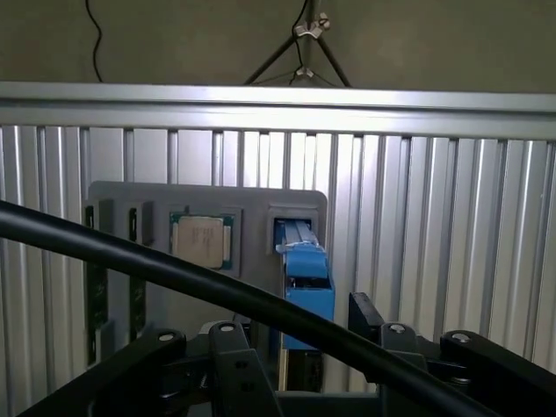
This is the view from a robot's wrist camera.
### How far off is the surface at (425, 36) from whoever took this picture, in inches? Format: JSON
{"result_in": 45.2}

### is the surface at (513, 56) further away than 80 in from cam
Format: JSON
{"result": false}

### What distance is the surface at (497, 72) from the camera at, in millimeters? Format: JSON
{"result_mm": 1146}

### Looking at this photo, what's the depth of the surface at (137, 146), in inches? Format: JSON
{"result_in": 11.9}

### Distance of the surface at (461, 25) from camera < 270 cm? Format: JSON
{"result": true}

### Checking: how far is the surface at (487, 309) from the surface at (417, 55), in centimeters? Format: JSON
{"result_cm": 107.6}

